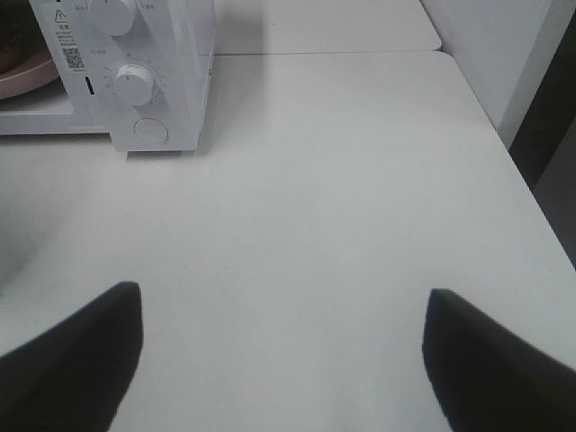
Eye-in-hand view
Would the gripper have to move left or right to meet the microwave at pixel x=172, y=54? Should be left.
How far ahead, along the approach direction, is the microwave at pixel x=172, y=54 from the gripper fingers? Looks like 14.0 inches.
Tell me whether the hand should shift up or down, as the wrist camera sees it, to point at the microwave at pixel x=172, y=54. Camera frame says up.
